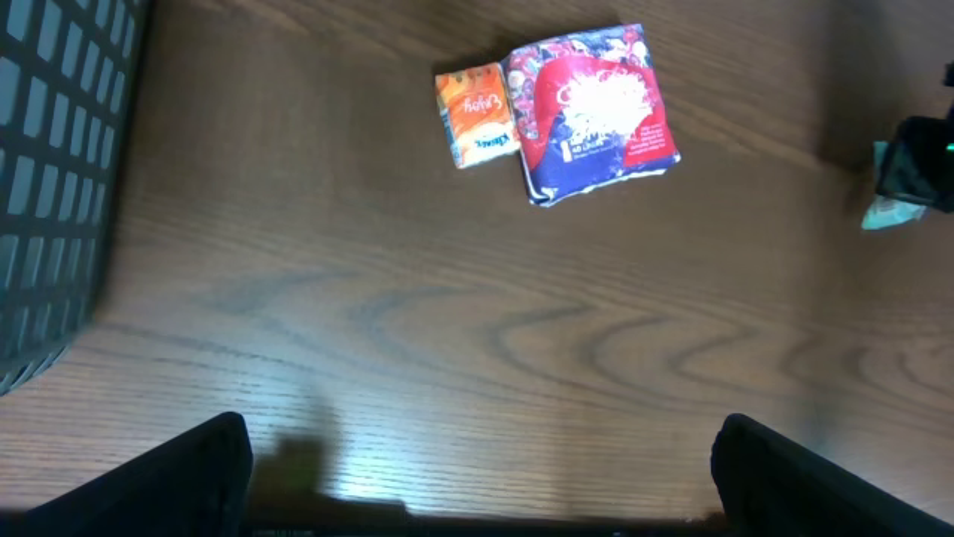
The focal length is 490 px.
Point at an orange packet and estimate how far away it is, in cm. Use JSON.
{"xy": [471, 91], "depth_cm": 38.9}
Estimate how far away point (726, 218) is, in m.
0.49
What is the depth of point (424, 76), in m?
0.41
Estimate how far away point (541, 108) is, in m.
0.38
